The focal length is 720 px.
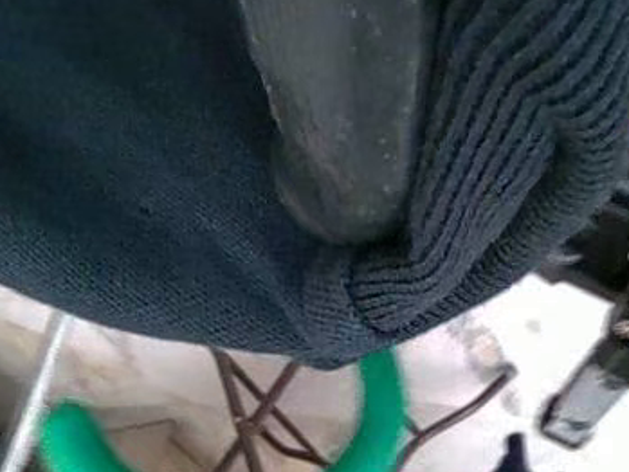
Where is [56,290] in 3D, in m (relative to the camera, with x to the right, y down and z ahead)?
(-0.038, 0.008, 0.108)

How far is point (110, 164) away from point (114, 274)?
1.7cm

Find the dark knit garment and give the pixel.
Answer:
(6,81)

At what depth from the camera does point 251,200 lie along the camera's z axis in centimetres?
10.1

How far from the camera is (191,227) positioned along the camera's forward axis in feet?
0.342

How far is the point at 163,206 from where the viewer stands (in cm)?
10.6

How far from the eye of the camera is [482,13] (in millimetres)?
69

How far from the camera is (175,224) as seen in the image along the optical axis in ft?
0.345

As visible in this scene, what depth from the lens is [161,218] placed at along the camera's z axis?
0.106 metres

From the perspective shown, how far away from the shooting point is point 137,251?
105 millimetres

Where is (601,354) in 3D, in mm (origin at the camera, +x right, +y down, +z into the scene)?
(66, 27, 159)

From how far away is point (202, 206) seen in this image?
0.340 feet
